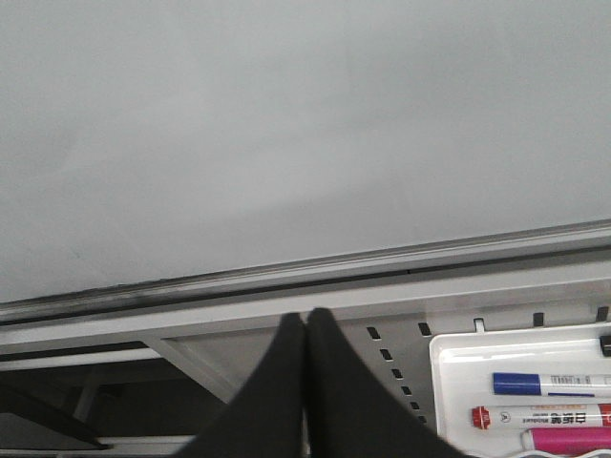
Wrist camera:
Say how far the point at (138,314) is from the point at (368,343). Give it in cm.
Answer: 19.3 cm.
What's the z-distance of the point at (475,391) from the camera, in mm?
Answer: 346 mm.
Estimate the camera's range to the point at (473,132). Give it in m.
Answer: 0.211 m.
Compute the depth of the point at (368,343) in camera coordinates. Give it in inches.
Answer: 15.8 in.
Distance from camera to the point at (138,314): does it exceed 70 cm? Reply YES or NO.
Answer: NO.
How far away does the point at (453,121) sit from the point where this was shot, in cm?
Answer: 20.8 cm.
